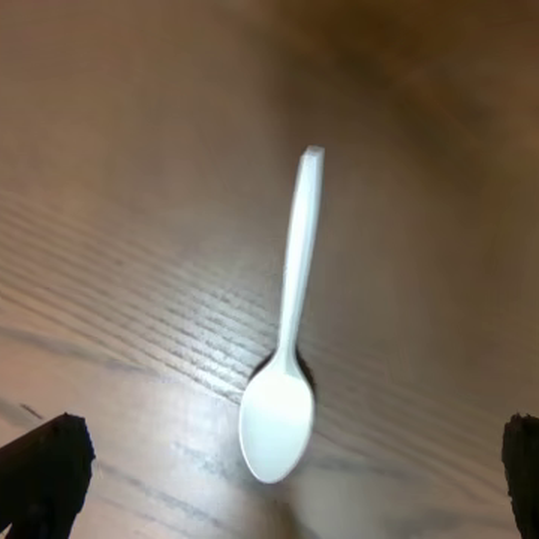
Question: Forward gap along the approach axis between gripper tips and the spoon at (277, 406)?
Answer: Something like 131 mm.

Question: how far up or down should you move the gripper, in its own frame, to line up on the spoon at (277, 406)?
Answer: The gripper should go 108 mm down.

